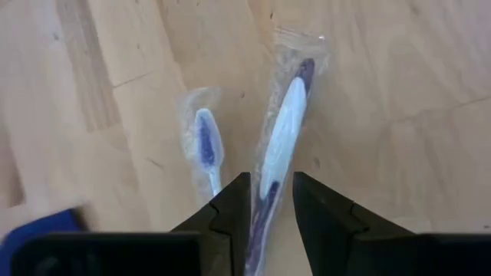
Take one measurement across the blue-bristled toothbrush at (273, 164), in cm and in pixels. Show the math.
Real size ≈ 1.2 cm
Opposite edges: (263, 162), (287, 169)
Apparent size = √((287 - 263)² + (169 - 162)²) = 25 px
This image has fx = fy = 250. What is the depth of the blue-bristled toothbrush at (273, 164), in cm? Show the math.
Depth = focal length × real size / apparent size = 250 × 1.2 / 25 = 12.0 cm
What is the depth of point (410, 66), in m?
0.11
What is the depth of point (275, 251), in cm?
12.7
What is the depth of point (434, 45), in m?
0.10
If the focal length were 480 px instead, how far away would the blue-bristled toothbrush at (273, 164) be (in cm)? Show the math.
Depth = focal length × real size / apparent size = 480 × 1.2 / 25 = 23.0 cm
